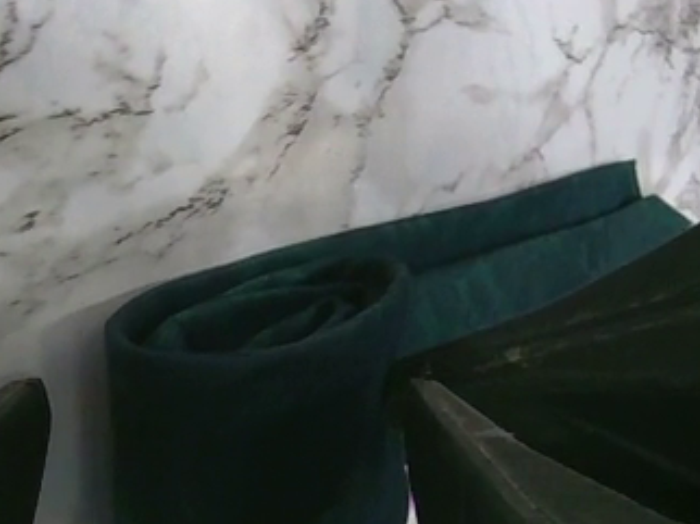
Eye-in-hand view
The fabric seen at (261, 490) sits 0.017 m from the gripper's fingertips.
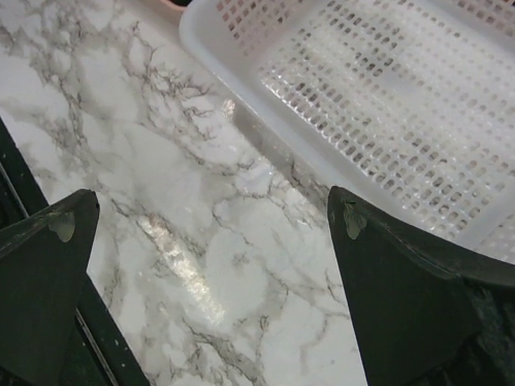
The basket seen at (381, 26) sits 0.364 m from the gripper's fingertips.
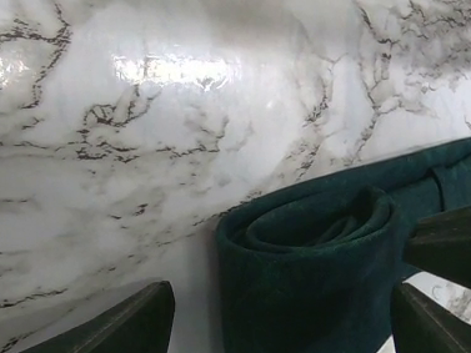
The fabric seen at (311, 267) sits 0.015 m from the gripper's fingertips.
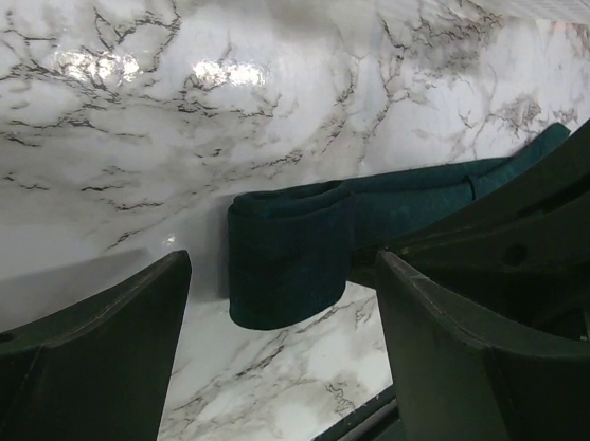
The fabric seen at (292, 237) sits 0.020 m from the gripper's fingertips.
